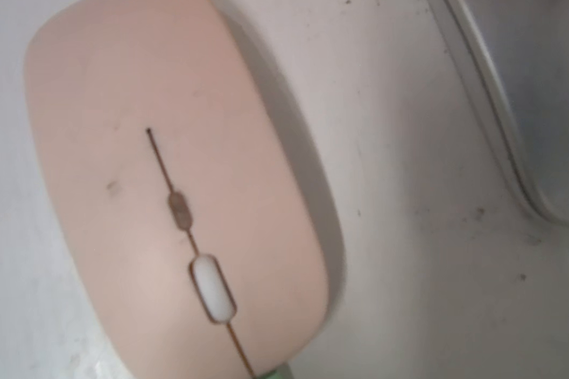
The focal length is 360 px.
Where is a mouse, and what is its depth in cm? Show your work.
Position in the image: (175, 195)
Endpoints: (63, 233), (281, 143)
Span in pixels = sqrt((281 - 63)^2 + (233 - 143)^2) = 236 px
Physical span: about 5.4 cm
Distance = focal length * physical span / span in pixels = 360 * 5.4 / 236 = 8.2 cm
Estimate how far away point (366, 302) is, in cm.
10.3
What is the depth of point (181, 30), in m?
0.092
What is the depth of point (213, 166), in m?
0.086
